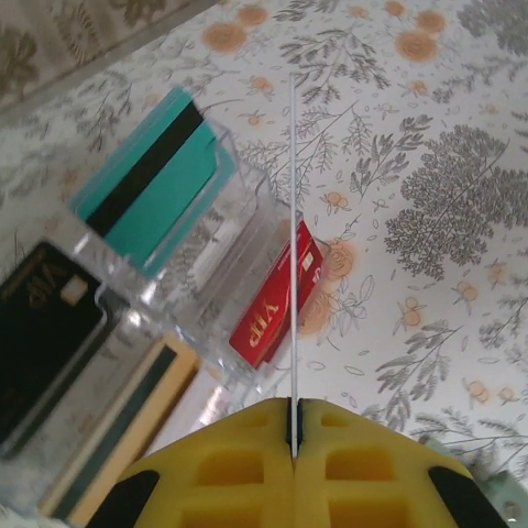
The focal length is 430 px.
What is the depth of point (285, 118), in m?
0.361
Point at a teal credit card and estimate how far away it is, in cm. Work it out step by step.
Pixel: (155, 187)
Opposite edges: (108, 243), (211, 128)
Span in the image = √((211 - 108)² + (243 - 128)²) = 154 px
Physical span ≈ 8.1 cm
Distance = focal length × physical span / span in the image = 430 × 8.1 / 154 = 22.6 cm
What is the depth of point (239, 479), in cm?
7.0
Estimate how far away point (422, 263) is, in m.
0.312
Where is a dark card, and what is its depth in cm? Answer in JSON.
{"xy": [9, 365], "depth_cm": 17.7}
